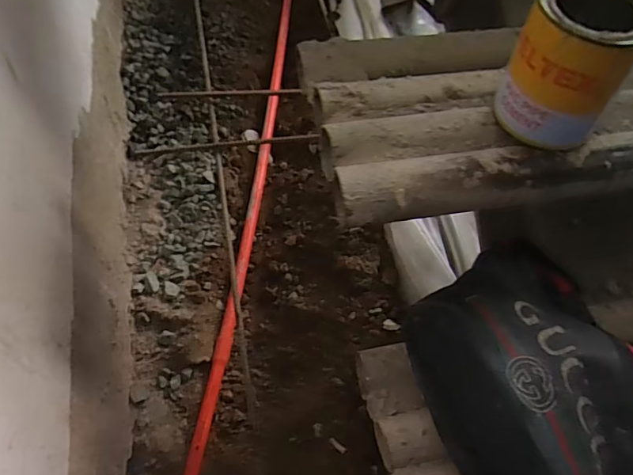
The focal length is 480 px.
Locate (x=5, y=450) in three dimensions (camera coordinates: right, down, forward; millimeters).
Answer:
(-246, 170, 393)

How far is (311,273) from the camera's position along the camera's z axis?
0.822 meters

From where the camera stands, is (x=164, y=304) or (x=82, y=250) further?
(x=164, y=304)

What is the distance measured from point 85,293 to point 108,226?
0.183 meters

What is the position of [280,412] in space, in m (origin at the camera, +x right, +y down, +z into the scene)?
(-0.051, 0.253, 0.697)

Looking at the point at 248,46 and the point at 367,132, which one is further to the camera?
the point at 248,46

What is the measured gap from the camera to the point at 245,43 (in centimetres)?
115.9

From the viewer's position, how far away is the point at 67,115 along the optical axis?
67.8 centimetres

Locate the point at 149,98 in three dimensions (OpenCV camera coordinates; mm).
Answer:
(-350, -292, 1051)

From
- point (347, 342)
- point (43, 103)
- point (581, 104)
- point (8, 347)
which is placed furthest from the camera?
point (347, 342)

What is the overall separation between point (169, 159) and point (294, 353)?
0.478 metres

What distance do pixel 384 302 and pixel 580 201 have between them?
0.322 m

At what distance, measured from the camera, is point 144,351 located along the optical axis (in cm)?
75.3

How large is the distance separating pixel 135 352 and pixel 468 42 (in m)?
0.626

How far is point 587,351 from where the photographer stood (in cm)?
37.2

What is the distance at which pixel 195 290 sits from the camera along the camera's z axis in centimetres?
81.7

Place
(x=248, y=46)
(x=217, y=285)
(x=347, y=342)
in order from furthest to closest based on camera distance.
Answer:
(x=248, y=46)
(x=217, y=285)
(x=347, y=342)

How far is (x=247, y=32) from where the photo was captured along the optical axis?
1.160 meters

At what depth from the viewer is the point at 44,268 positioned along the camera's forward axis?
0.520 metres

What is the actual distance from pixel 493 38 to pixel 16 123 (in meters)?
0.488

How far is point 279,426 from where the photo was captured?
68.9 centimetres

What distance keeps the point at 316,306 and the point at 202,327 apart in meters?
0.189

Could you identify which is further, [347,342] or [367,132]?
[347,342]
